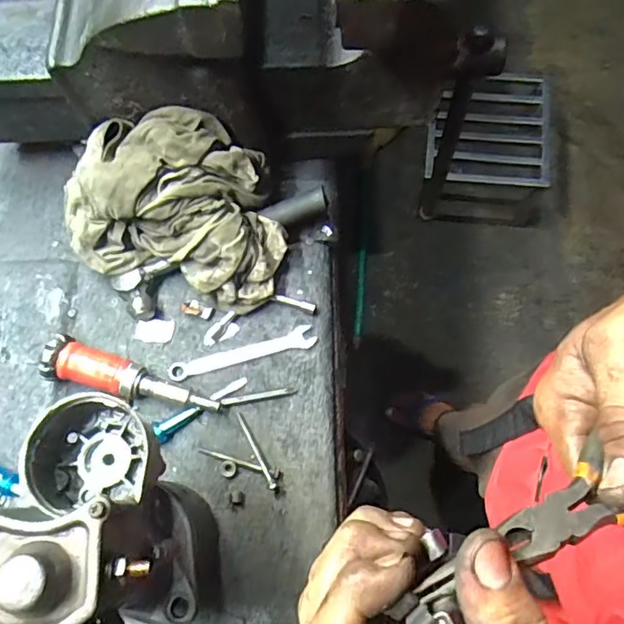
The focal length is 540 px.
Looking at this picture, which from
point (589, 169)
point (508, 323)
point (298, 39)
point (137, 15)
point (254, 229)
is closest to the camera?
point (137, 15)

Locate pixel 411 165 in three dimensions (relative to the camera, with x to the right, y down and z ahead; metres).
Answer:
(0.275, -0.406, 1.507)

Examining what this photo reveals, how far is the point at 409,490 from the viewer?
129.3 centimetres

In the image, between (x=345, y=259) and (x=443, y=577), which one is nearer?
(x=443, y=577)

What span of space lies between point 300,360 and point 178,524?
221 millimetres

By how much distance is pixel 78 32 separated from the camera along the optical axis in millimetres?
468

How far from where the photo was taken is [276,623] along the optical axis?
509 millimetres

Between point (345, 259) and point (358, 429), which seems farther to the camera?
point (345, 259)

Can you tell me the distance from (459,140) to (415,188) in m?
0.172

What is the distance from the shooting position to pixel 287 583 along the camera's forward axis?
19.90 inches

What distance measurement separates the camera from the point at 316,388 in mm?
572

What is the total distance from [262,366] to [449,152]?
1.072 metres

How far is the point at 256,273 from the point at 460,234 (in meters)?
1.153

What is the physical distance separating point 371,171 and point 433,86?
37.99 inches

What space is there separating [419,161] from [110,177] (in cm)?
114.1

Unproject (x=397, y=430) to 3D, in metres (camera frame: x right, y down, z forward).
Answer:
(0.210, 0.290, 1.336)

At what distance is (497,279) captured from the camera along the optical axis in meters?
1.559

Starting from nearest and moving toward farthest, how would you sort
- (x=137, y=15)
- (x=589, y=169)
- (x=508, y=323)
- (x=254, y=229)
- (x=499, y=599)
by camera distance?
(x=499, y=599) → (x=137, y=15) → (x=254, y=229) → (x=508, y=323) → (x=589, y=169)

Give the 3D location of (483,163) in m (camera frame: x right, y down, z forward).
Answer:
(0.456, -0.396, 1.451)

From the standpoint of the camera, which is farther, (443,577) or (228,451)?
(228,451)

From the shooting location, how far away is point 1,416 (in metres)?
0.573

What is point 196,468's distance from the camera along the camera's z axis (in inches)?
21.87

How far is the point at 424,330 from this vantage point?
1.499 metres
